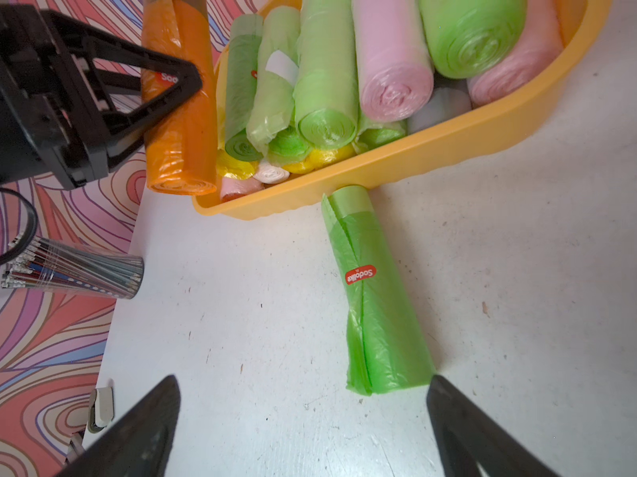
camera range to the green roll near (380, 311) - 18.9 centimeters
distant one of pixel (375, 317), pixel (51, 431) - pixel (51, 431)
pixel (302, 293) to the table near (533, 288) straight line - 18.5 centimeters
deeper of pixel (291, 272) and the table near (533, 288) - pixel (291, 272)
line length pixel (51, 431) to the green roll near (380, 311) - 74.2 centimeters
